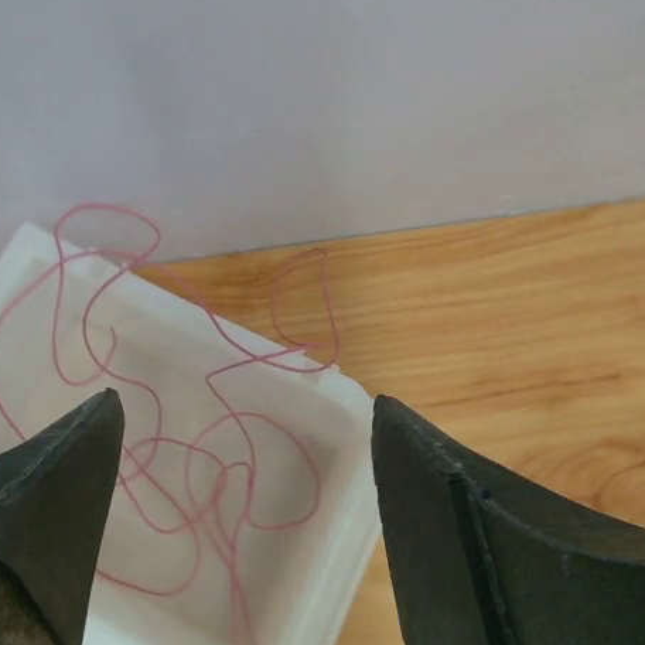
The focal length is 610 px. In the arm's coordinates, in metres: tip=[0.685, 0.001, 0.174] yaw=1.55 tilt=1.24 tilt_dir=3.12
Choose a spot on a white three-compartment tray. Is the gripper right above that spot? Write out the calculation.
White three-compartment tray: at (303, 606)
Spot straight below the gripper: (247, 478)
Gap right in the image ≈ 0.022 m
Gap up in the image ≈ -0.053 m
Image right, in the arm's axes = (cos(yaw), sin(yaw)) = (cos(1.55), sin(1.55)) = (0.021, 1.000)
Image up, in the arm's axes = (-sin(yaw), cos(yaw)) = (-1.000, 0.021)
Move = gap right × image right + gap up × image up = 0.022 × (0.021, 1.000) + (-0.053) × (-1.000, 0.021) = (0.053, 0.021) m
Target = tip + move = (0.685, 0.001) + (0.053, 0.021) = (0.738, 0.022) m
Distance to move = √(0.053² + 0.021²) = 0.057 m
Lined up (within 0.02 m)? 0.057 ≥ 0.02, so no
